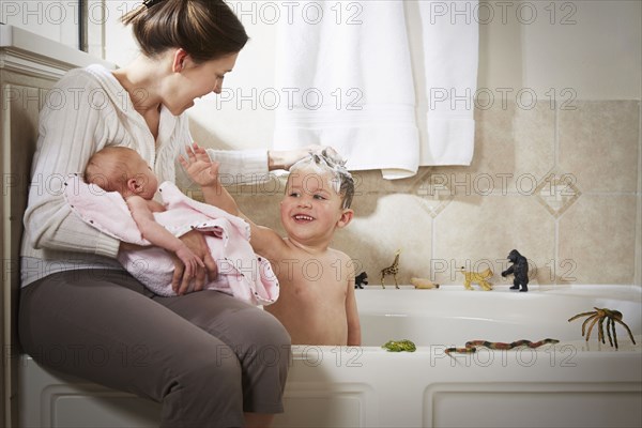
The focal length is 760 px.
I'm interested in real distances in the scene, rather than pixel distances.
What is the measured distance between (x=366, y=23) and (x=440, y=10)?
0.21m

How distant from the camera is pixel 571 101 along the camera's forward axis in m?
2.17

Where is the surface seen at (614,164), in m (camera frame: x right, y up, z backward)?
(0.85, 0.14, -2.19)

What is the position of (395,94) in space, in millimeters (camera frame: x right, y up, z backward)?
(201, 323, -2053)

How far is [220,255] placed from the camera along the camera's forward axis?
4.62 feet

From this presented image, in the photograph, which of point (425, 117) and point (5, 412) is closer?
point (5, 412)

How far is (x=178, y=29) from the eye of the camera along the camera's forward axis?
1487 millimetres

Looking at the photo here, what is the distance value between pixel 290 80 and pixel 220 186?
432 mm

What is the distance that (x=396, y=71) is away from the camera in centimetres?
205

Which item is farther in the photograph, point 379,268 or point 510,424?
point 379,268

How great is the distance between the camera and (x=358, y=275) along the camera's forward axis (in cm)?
212

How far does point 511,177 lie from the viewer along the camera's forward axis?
219 centimetres

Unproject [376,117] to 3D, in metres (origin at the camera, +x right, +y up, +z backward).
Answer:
(0.15, 0.26, -2.06)

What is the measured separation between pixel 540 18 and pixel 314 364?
1331mm

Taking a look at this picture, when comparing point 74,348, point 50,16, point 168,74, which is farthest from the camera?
point 50,16

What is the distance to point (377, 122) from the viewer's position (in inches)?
81.2

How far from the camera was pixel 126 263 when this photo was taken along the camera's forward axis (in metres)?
1.37

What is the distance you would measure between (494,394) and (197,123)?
1203 millimetres

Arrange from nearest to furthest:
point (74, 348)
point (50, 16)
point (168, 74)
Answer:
point (74, 348)
point (168, 74)
point (50, 16)

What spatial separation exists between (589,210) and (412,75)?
25.7 inches

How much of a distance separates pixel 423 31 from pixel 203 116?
66cm

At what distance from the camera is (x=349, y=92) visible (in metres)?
2.06
